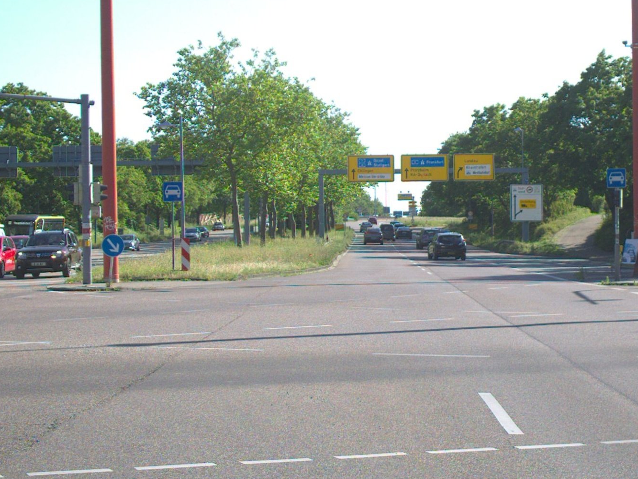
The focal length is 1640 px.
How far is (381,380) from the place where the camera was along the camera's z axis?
55.8 ft

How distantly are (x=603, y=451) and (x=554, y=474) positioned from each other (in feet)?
3.42

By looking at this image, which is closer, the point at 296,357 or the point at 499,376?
the point at 499,376

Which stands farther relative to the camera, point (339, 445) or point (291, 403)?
point (291, 403)

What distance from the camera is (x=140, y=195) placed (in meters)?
43.8

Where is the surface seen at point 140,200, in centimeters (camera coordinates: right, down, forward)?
(-474, -102, 4362)

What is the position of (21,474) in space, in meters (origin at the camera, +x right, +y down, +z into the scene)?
(-1.95, 1.53, 10.76)

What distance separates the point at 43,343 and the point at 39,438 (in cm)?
1014

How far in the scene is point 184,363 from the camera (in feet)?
62.2

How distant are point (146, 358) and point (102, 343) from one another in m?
2.63

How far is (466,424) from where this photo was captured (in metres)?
13.2

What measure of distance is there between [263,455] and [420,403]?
352 centimetres

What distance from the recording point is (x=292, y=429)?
12.9m

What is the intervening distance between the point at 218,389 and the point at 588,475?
5945 mm

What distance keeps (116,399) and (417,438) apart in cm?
369

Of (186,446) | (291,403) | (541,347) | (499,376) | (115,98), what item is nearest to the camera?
(186,446)

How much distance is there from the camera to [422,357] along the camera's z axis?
19.9 m

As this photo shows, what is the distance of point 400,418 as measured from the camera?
44.6ft

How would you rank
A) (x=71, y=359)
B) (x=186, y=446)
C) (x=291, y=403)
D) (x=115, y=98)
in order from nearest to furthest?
(x=186, y=446)
(x=291, y=403)
(x=71, y=359)
(x=115, y=98)

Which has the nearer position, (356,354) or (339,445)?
(339,445)

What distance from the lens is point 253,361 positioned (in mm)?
19074

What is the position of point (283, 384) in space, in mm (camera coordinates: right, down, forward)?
(-354, 1440, 16402)

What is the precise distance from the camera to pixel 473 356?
20036 mm
